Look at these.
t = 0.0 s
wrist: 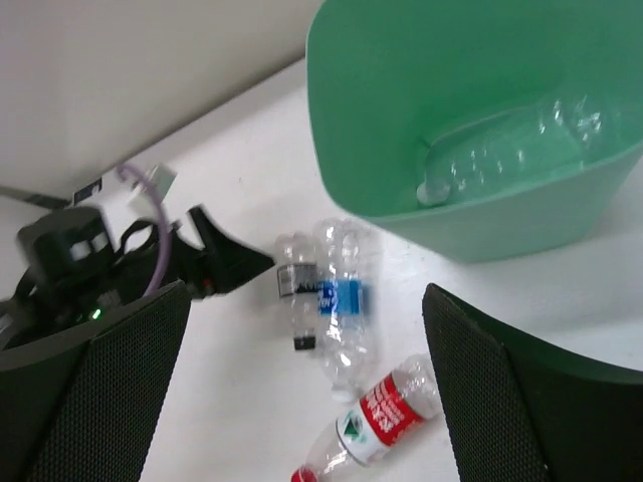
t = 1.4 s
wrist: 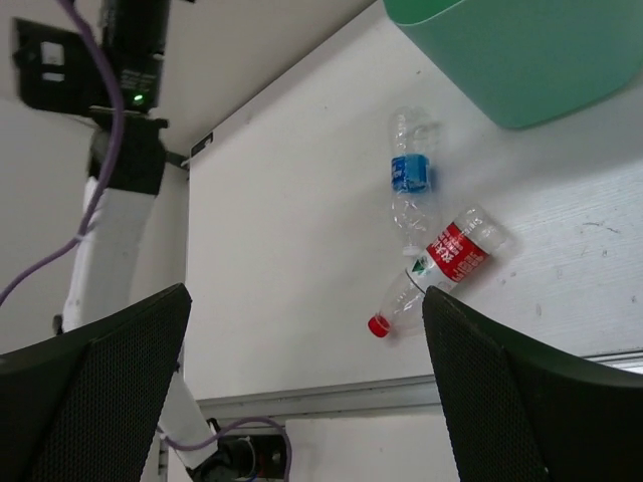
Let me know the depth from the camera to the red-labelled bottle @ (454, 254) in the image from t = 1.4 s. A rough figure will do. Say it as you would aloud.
forty-nine centimetres
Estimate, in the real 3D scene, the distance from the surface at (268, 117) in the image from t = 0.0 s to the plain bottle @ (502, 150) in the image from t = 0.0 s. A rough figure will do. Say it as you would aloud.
thirty-eight centimetres
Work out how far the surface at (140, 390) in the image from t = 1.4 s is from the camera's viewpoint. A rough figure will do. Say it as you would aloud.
eleven centimetres
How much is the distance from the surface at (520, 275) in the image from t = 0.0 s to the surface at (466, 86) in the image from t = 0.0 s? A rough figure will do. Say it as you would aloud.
twenty-one centimetres
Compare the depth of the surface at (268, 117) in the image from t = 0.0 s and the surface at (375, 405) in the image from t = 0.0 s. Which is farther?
the surface at (268, 117) in the image from t = 0.0 s
